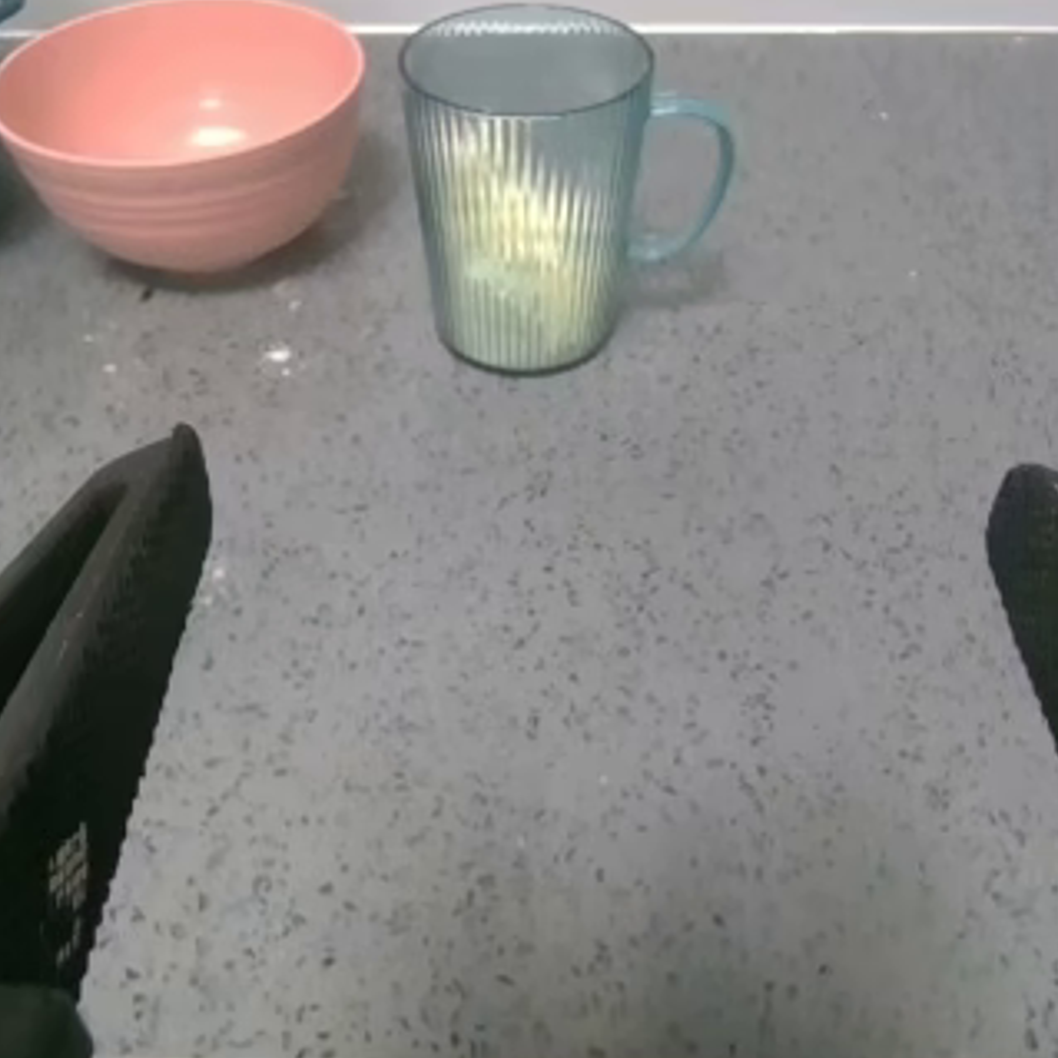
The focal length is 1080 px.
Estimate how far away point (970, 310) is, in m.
0.437
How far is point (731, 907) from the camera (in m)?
0.269
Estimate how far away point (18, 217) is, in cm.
48.8
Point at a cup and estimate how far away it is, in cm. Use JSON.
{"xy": [532, 184], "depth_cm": 34.8}
